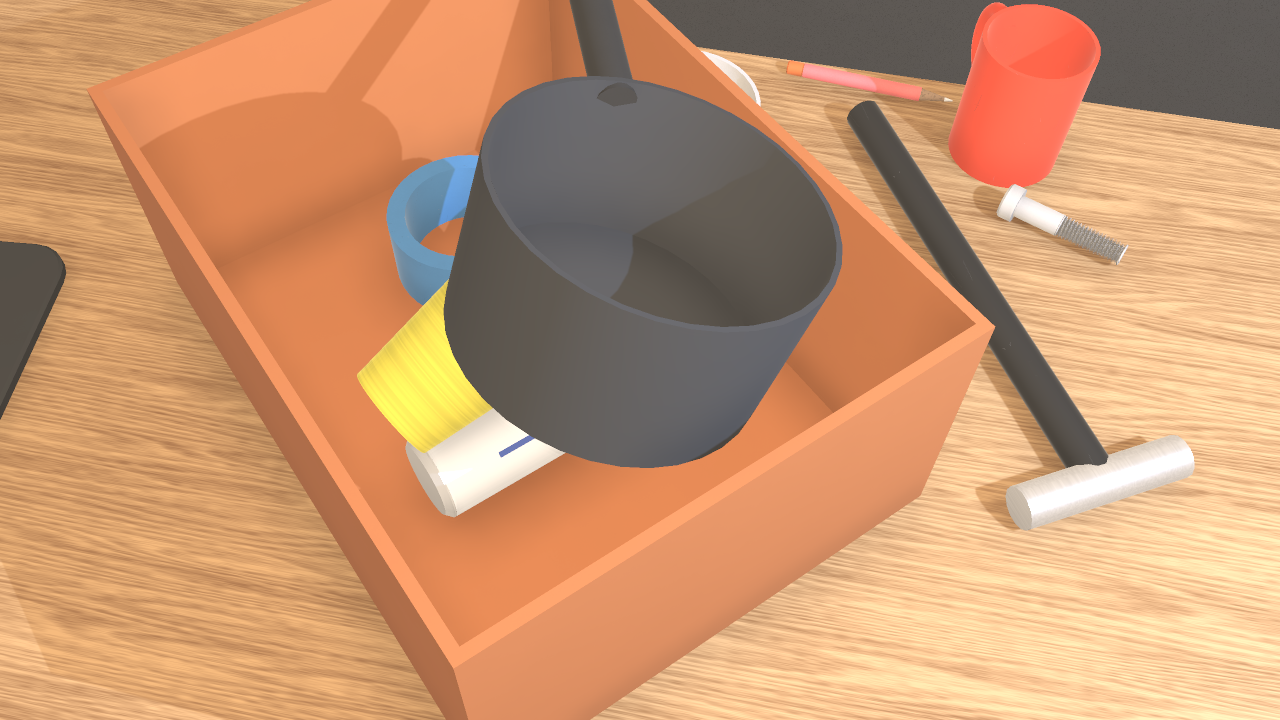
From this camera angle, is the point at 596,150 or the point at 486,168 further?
the point at 596,150

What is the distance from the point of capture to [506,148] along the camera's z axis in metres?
0.57

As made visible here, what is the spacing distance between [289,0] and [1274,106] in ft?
3.36

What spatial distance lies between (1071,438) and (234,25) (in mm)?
694

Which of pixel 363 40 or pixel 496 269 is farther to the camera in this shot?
pixel 363 40

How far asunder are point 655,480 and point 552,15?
0.33 m

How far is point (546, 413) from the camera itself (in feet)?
1.74

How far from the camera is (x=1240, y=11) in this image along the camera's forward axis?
121.5cm

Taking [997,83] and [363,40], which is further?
[997,83]

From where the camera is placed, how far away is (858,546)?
0.70 m

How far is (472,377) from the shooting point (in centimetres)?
55.0

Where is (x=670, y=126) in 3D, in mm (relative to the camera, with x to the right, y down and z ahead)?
(15, -118, 609)

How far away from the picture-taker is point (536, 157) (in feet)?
1.96

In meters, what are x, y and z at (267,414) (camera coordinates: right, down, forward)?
(-0.209, 0.031, 0.675)

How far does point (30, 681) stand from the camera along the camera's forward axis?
0.64 m

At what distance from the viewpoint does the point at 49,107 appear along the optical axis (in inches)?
35.04

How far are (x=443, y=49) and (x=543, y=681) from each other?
0.43 metres
